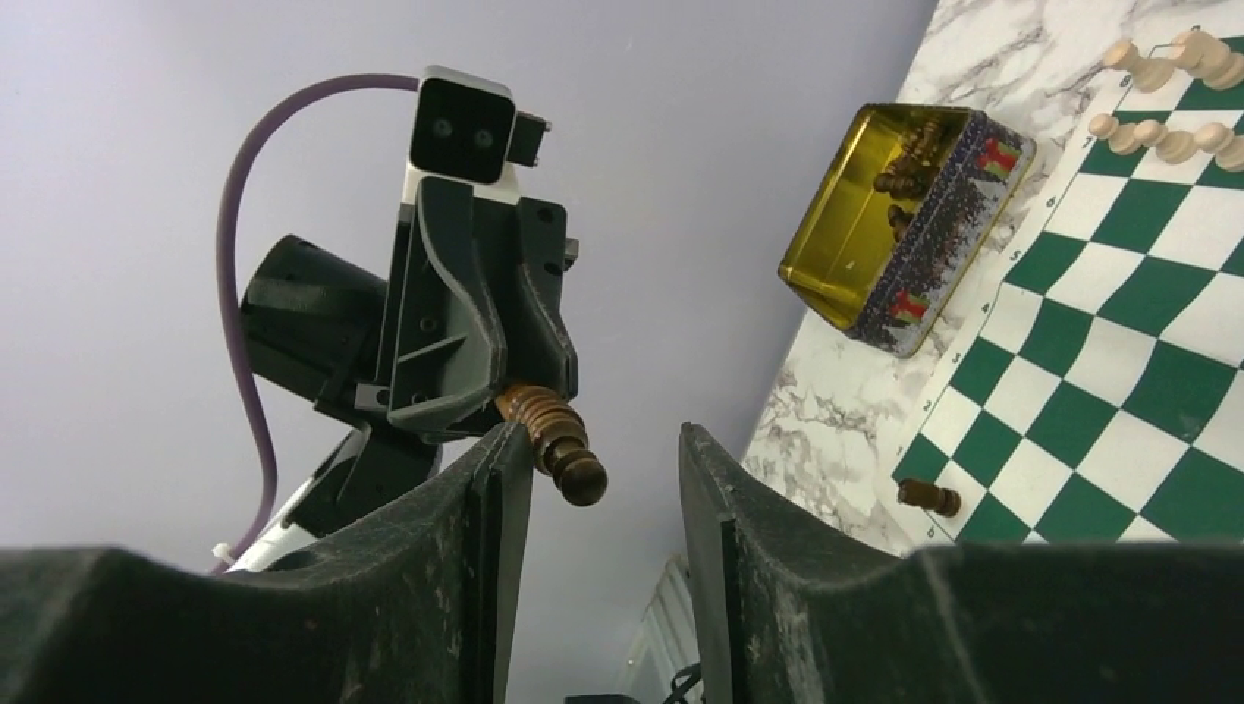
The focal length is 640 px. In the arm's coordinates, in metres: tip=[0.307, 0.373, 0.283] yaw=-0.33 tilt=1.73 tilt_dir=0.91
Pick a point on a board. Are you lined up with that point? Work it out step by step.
Board: at (1077, 426)
Where the gripper would land if lowered straight down: right of the picture
Gap right in the picture ≈ 0.011 m (measured in the arm's xy plane; from this camera angle, the point appears left of the landing spot)
Gap up in the picture ≈ 0.144 m
Picture right, in the arm's axes = (cos(yaw), sin(yaw)) = (cos(-0.33), sin(-0.33)) = (0.946, -0.324)
Picture up, in the arm's axes = (-sin(yaw), cos(yaw)) = (0.324, 0.946)
Move = gap right · picture right + gap up · picture up = 0.011 · (0.946, -0.324) + 0.144 · (0.324, 0.946) = (0.057, 0.133) m
New position = tip + move = (0.307, 0.373) + (0.057, 0.133) = (0.364, 0.506) m
Length of the move = √(0.057² + 0.133²) = 0.145 m
Lined up (within 0.02 m)? 0.145 ≥ 0.02, so no
